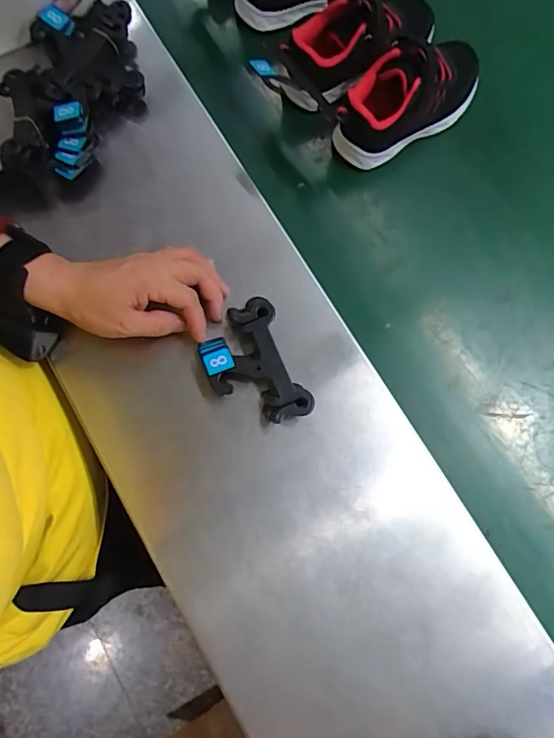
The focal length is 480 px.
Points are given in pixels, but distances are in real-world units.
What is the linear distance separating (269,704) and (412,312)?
0.349 m

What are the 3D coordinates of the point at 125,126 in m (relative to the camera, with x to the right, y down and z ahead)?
(-0.149, -0.238, 0.476)

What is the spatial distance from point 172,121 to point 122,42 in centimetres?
8.4

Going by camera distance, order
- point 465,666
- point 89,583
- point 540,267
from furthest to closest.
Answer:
point 540,267
point 89,583
point 465,666

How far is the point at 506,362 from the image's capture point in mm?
459

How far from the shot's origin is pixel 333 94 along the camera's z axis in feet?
1.619

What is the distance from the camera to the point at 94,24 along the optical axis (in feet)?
1.526

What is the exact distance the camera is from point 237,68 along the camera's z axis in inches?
20.41

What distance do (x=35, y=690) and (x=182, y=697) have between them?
0.970 ft

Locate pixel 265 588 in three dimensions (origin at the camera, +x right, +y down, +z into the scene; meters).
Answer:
(-0.009, 0.172, 0.380)

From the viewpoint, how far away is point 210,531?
1.289 ft

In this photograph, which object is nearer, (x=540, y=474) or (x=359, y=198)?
(x=540, y=474)

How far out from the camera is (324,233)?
0.485 meters

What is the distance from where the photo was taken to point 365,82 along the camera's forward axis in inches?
17.46

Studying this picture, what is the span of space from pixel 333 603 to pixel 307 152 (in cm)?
43.0

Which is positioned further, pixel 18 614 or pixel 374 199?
pixel 374 199

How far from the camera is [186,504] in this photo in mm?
400

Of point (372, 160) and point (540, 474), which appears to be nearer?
point (540, 474)

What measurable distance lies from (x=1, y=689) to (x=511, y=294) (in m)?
1.176

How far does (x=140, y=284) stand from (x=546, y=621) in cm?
42.8

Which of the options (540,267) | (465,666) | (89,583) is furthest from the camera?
(540,267)

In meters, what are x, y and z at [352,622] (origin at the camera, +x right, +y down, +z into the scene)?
(0.059, 0.199, 0.380)

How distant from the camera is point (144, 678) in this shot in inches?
38.88
